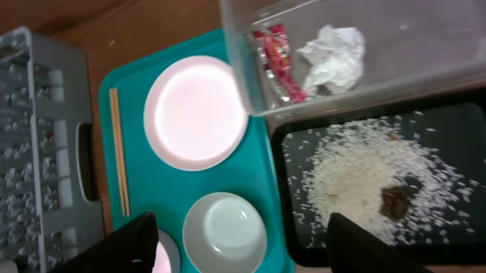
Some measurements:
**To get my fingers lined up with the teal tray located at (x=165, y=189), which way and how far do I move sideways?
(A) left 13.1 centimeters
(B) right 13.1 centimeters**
A

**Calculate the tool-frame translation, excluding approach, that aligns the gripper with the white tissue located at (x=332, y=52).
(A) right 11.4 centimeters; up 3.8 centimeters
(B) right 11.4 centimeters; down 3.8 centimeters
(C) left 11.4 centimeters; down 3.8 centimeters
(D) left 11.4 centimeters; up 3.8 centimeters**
A

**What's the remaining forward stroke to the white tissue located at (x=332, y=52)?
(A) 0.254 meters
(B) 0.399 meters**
A

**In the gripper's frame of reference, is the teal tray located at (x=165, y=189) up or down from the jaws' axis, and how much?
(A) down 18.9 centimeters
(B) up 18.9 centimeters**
A

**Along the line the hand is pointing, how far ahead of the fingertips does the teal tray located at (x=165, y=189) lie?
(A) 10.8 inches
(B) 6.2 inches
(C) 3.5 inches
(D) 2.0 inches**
A

